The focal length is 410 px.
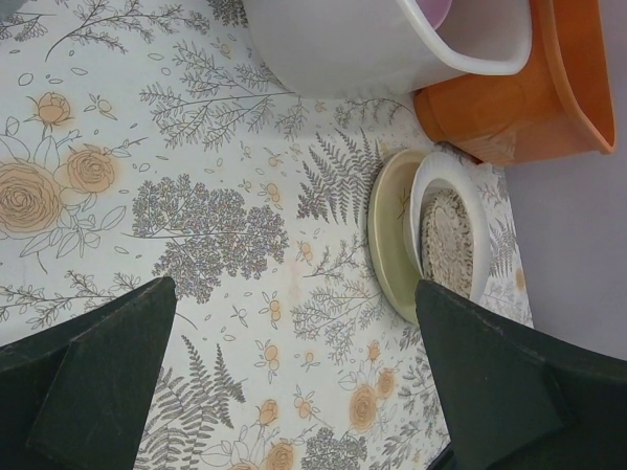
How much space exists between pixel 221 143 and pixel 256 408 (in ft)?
0.662

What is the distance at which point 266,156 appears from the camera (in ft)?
1.125

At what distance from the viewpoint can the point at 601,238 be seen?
27.35 inches

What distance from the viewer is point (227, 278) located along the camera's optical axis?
300 mm

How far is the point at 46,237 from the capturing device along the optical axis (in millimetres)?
220

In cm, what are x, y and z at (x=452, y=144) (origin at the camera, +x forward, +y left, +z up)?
(59.5, -19.9, 12.9)

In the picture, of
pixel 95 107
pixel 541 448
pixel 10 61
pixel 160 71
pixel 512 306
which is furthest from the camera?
pixel 512 306

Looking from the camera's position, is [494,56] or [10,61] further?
[494,56]

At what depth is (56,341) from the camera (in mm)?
84

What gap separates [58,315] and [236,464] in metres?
0.161

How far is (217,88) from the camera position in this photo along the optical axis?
12.43 inches

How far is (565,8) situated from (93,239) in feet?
2.443

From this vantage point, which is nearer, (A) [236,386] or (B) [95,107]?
(B) [95,107]

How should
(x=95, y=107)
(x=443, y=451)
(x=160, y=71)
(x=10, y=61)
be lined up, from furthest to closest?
(x=443, y=451) → (x=160, y=71) → (x=95, y=107) → (x=10, y=61)

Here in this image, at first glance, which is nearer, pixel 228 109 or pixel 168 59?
pixel 168 59

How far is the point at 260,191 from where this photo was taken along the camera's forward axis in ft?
1.094

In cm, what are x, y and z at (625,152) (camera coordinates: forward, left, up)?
(65.5, -48.8, 12.9)

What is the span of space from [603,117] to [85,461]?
716 millimetres

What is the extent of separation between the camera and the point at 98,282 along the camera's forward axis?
0.237 metres

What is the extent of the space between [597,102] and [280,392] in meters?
0.603

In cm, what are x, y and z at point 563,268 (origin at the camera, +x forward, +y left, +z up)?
(73.9, -44.4, -6.0)

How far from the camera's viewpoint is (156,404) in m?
0.251

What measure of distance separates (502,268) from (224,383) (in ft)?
1.763
